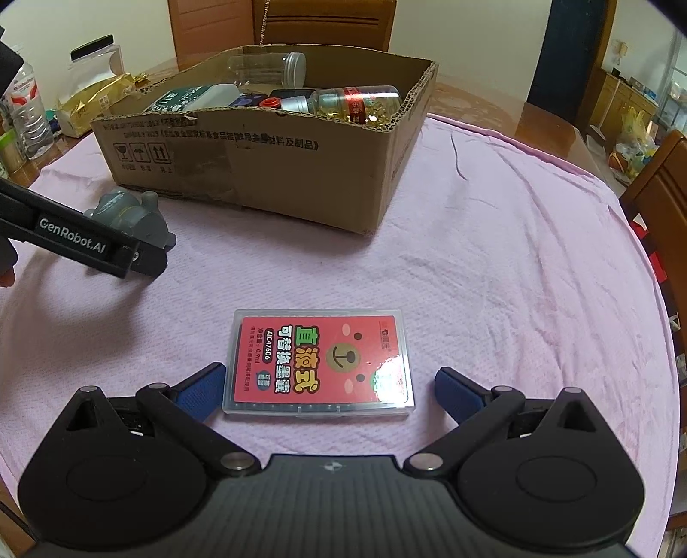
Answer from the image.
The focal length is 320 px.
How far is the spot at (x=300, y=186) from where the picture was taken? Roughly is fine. roughly 7 inches
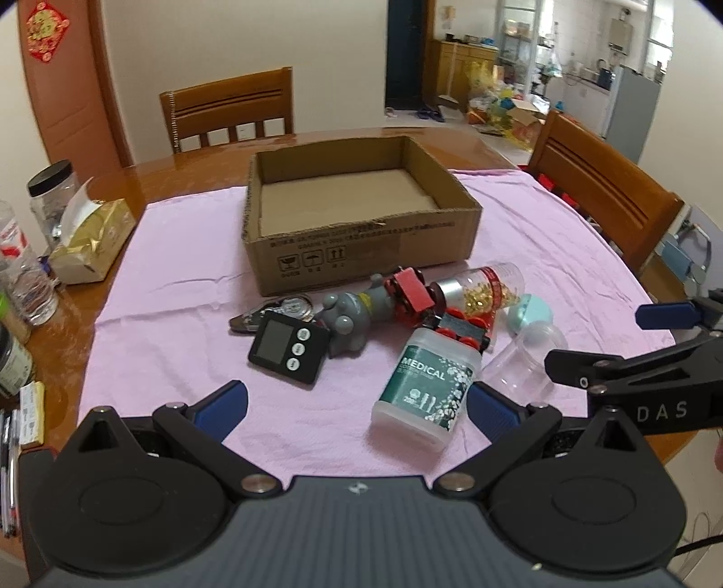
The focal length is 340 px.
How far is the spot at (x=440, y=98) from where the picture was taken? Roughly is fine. roughly 129 inches
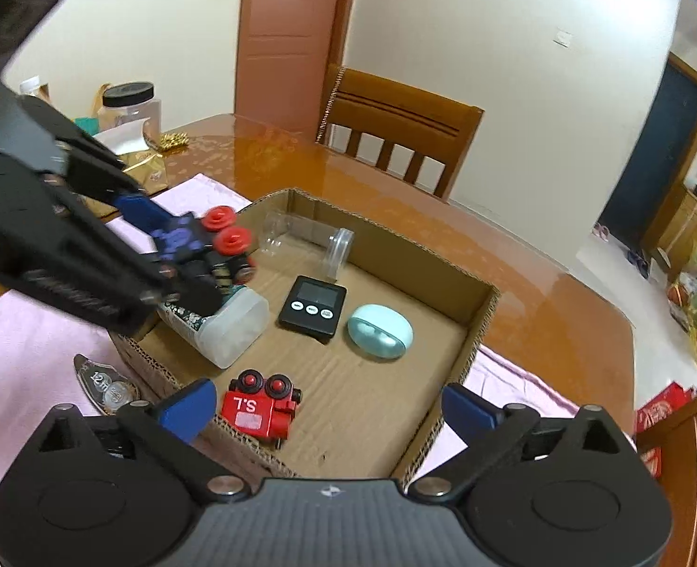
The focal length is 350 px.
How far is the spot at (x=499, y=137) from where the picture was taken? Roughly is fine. roughly 68 inches
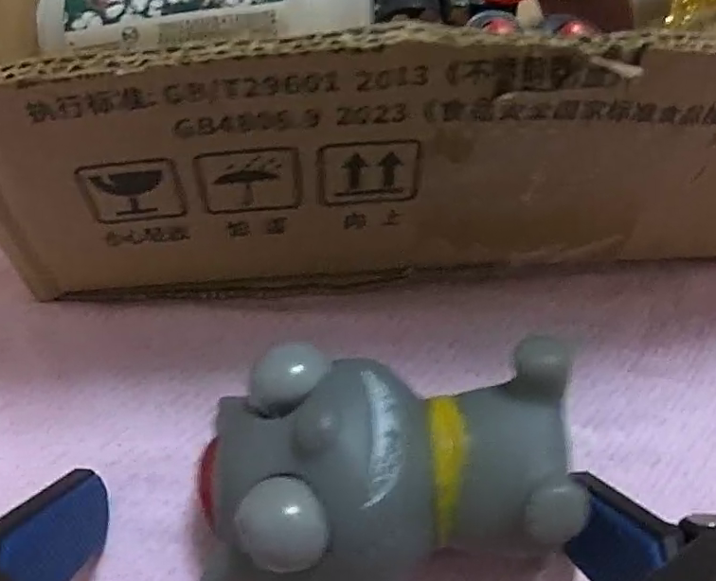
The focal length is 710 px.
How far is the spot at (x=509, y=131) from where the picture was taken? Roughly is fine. roughly 5 inches
